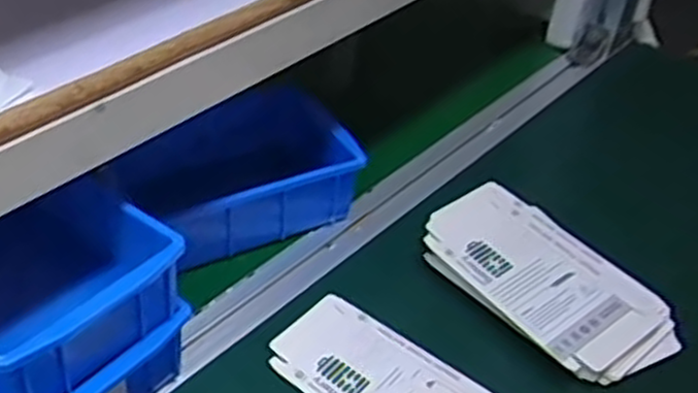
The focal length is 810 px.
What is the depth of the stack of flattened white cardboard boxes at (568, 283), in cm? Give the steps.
Edges: (445, 204), (656, 362)
Actual size ≈ 20.3 cm
Size in the image = √((656 − 445)² + (362 − 204)²) = 264 px
Depth = focal length × actual size ÷ size in the image = 810 × 20.3 ÷ 264 = 62.3 cm
